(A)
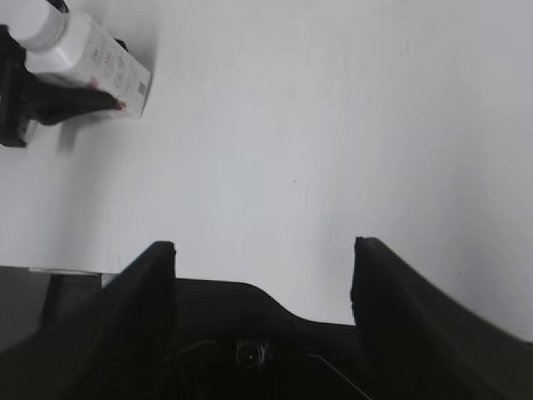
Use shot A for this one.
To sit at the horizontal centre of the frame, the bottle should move right.
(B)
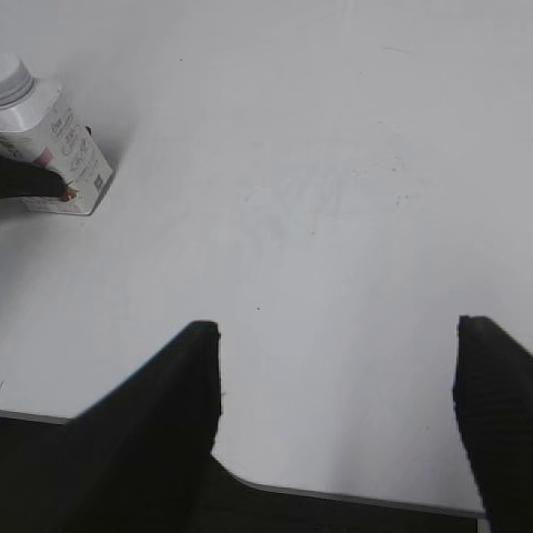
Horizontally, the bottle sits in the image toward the left.
